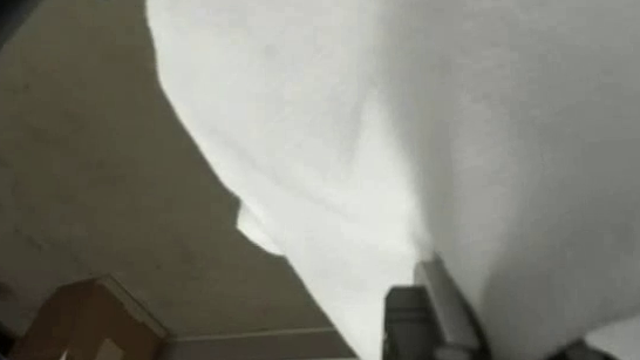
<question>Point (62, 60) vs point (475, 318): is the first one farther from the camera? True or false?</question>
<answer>True</answer>
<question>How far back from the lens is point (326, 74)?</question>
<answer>Roughly 16.7 centimeters.</answer>
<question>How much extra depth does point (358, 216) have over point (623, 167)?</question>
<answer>Point (358, 216) is 2.7 centimeters farther back.</answer>
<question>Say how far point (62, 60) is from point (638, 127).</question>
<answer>Somewhere around 186.4 centimeters.</answer>
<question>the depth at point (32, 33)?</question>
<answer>About 185.3 centimeters.</answer>
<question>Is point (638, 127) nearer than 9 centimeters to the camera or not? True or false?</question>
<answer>False</answer>
